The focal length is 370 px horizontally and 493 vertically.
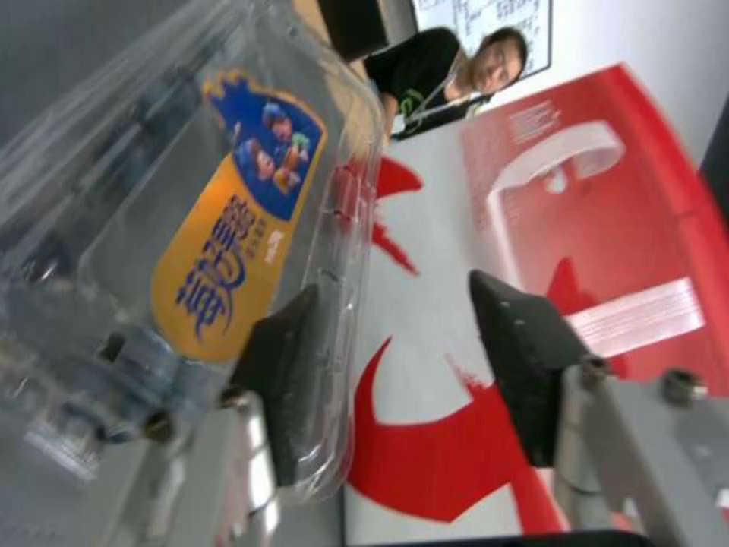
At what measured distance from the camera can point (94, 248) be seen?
0.449ft

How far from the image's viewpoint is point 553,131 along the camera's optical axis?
0.317 metres

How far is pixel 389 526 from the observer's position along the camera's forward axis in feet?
0.873

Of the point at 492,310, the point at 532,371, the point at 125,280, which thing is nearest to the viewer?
the point at 532,371

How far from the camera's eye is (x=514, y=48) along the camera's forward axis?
1614 mm

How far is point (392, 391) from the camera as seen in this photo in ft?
0.964

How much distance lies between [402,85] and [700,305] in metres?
1.715

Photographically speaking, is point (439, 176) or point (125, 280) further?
point (439, 176)

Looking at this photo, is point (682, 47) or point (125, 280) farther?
point (682, 47)

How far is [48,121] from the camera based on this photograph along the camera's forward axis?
0.434ft

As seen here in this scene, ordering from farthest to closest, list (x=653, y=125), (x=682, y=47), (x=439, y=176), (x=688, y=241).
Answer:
(x=682, y=47)
(x=439, y=176)
(x=653, y=125)
(x=688, y=241)

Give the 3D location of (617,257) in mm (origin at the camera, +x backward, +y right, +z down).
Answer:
(-242, 168, -10)

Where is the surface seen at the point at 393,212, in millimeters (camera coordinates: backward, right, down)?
(-347, 28, -46)

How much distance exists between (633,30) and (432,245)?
2.943 meters

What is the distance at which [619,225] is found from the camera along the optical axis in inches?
9.75

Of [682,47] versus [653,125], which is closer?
[653,125]

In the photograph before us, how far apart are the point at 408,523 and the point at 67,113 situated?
260mm

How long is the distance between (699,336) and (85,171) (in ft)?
1.027

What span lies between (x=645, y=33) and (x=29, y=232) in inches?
127.64

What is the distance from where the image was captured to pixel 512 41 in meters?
1.619

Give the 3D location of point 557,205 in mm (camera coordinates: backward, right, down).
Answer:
(-271, 142, -40)

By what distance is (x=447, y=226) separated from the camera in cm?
32.1

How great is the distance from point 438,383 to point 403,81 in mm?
1678
